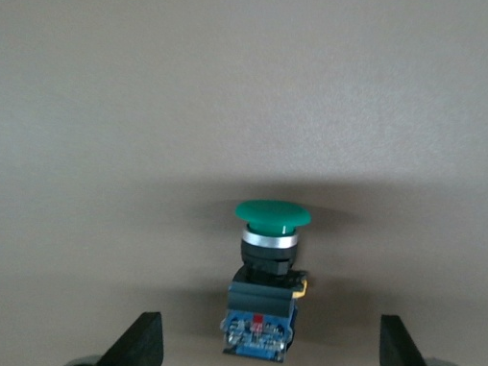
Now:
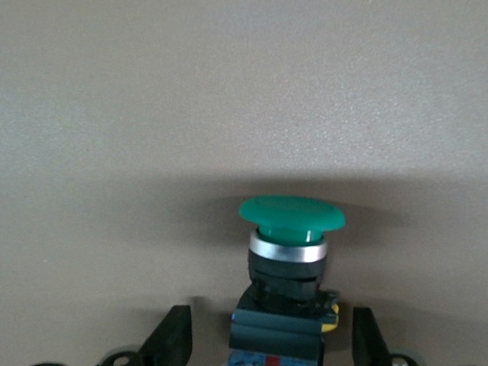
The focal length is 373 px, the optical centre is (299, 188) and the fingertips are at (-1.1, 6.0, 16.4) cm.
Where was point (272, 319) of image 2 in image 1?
[258, 288]
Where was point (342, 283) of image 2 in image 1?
[311, 264]
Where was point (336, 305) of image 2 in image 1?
[305, 280]
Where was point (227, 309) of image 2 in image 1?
[225, 282]
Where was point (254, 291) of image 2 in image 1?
[245, 269]
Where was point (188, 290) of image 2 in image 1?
[195, 270]
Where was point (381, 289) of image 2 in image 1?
[341, 269]
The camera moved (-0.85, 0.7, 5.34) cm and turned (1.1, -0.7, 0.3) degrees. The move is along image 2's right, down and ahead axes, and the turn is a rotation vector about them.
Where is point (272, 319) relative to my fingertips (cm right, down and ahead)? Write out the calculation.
In image 1: (258, 288)
Lens distortion: small
Corrected for the turn = (258, 288) rotated by (-1.1, 0.7, -0.3) degrees = (263, 296)
Disparity in y = 296 − 319 = -23 px
Pixels from centre = 296 − 188 = 108 px
Depth = (focal length × move down − pixels from centre × move ahead) / disparity = (373 × 0.7 − 108 × 5.34) / (-23) = (261.1 − 576.72) / (-23) = -315.62 / (-23) = 13.7 cm
Right of the camera = (x − centre x) × depth / focal length = (272 − 299) × 13.7 / 373 = -1.0 cm
Down from the camera = (y − centre y) × depth / focal length = (319 − 188) × 13.7 / 373 = 4.8 cm
Offset = (right, down, depth) − fingertips = (-1.0, 4.8, 13.7) − (-1.1, 6.0, 16.4) = (0.1, -1.2, -2.7) cm
Between the fingers? maybe
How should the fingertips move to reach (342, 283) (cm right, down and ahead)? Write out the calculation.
In image 1: (311, 264)
Lens distortion: small
Corrected for the turn = (311, 264) rotated by (-1.1, 0.7, -0.3) degrees = (316, 271)
Disparity in x = 316 − 342 = -26 px
Pixels from centre = 316 − 299 = 17 px
Depth = (focal length × move right − pixels from centre × move ahead) / disparity = (373 × (-0.85) − 17 × 5.34) / (-26) = (-317.05 − 90.78) / (-26) = -407.83 / (-26) = 15.7 cm
Right of the camera = (x − centre x) × depth / focal length = (342 − 299) × 15.7 / 373 = 1.8 cm
Down from the camera = (y − centre y) × depth / focal length = (283 − 188) × 15.7 / 373 = 4.0 cm
Offset = (right, down, depth) − fingertips = (1.8, 4.0, 15.7) − (-1.1, 6.0, 16.4) = (2.9, -2.0, -0.7) cm
Between the fingers? no
